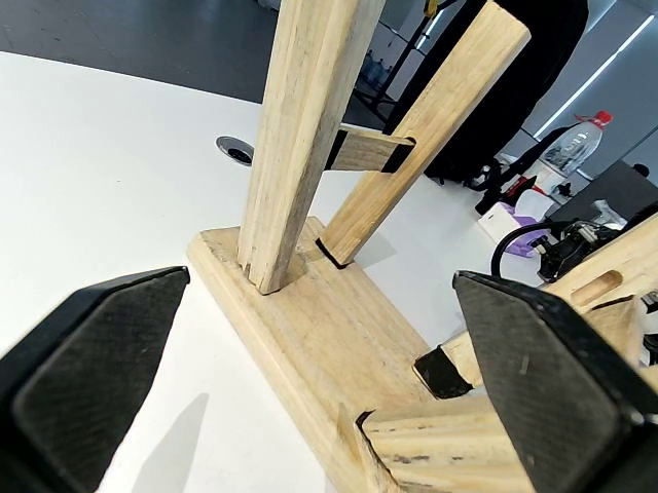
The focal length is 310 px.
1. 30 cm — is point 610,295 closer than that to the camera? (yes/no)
Yes
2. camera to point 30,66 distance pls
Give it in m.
0.294 m from the camera.
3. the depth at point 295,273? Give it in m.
The camera is 0.257 m from point 295,273.
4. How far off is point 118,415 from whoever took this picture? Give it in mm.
67 mm.
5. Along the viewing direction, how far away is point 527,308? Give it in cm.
I'd say 6.5 cm.
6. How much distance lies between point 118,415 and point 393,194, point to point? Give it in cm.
Straight line: 23.2 cm.
